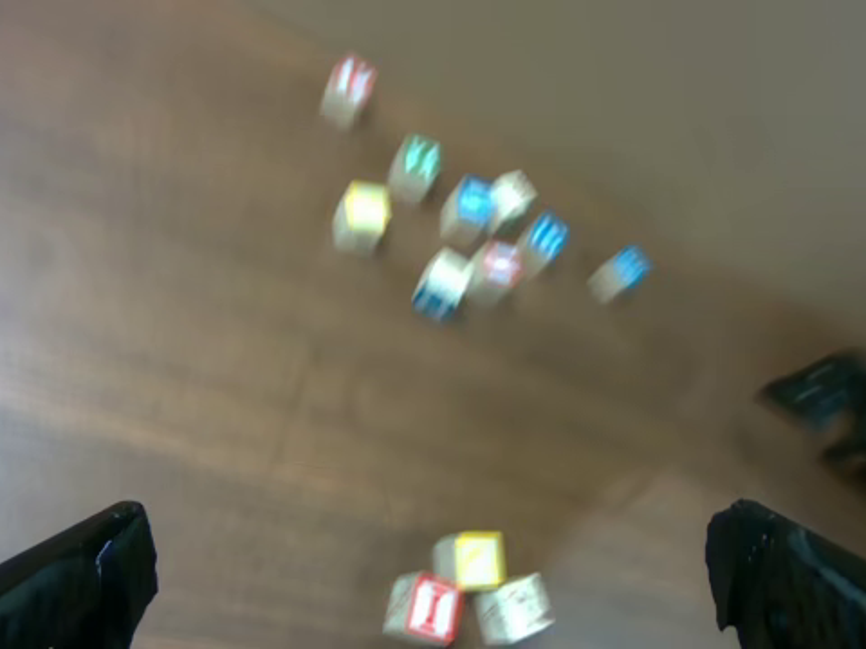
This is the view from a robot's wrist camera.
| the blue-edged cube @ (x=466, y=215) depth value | 19.1 in |
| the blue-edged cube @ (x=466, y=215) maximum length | 2.2 in |
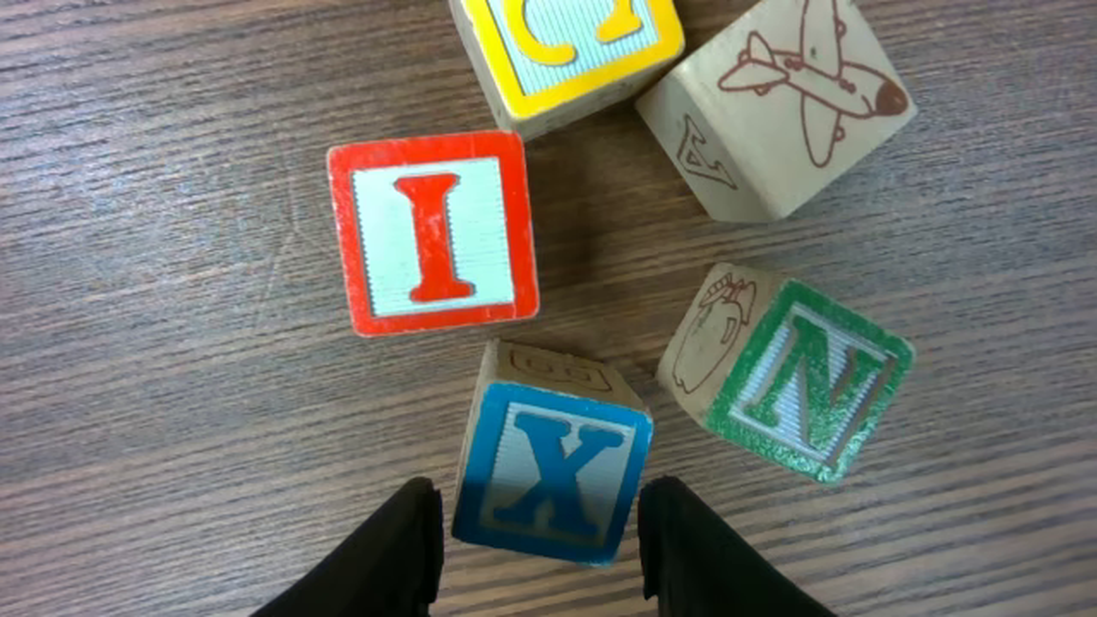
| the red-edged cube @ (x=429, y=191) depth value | 3.3 in |
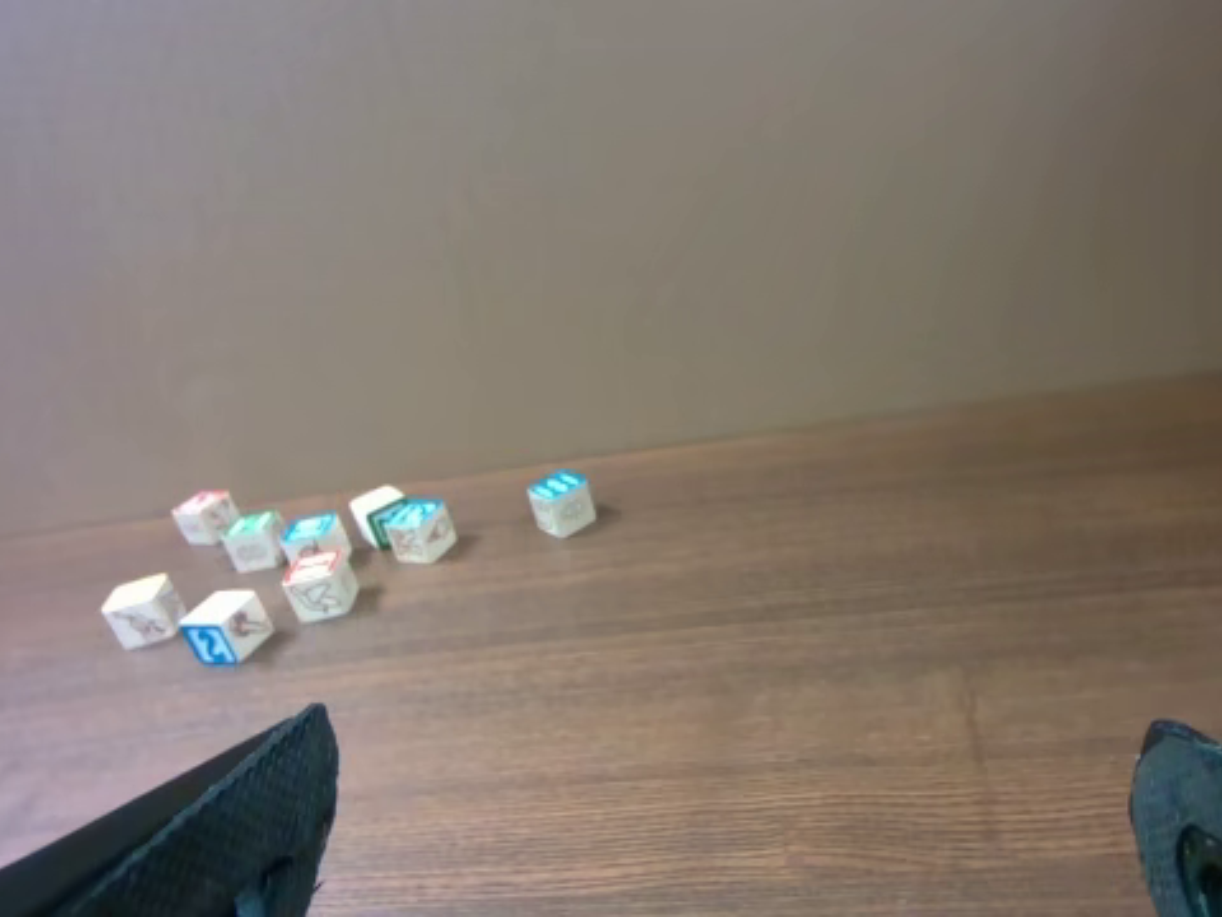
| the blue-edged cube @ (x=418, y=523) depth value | 20.8 in |
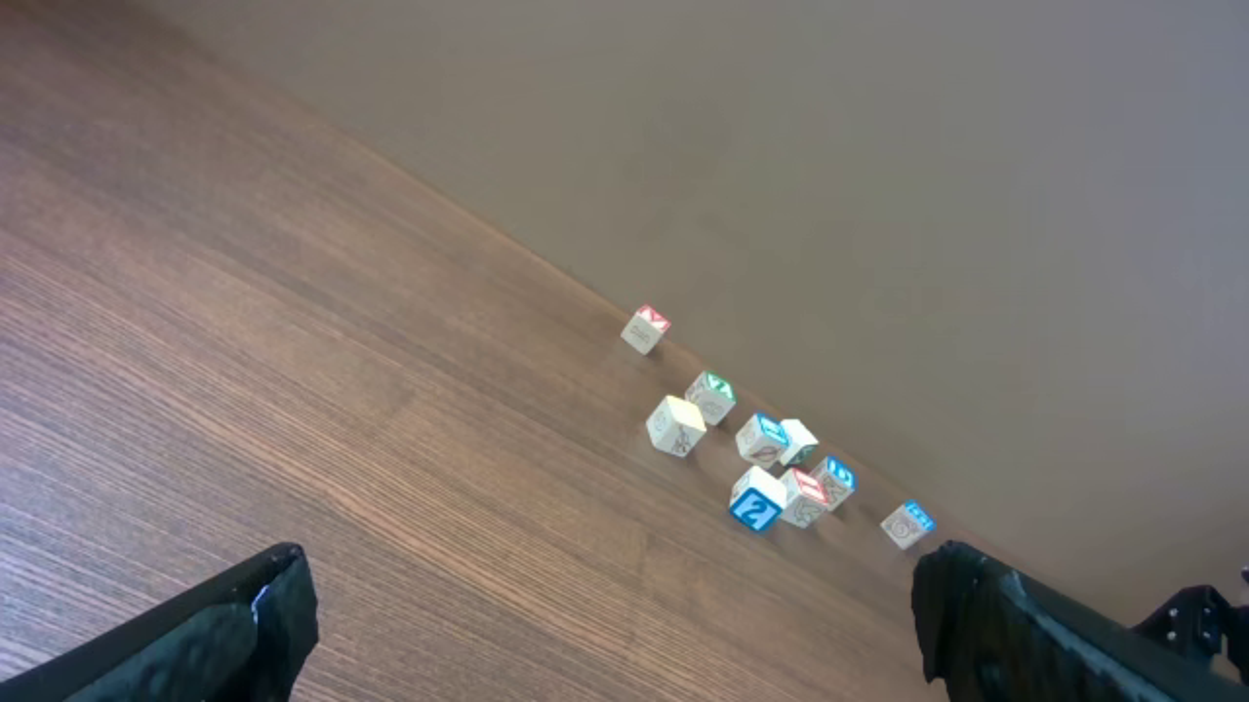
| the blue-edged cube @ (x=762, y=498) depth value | 17.7 in |
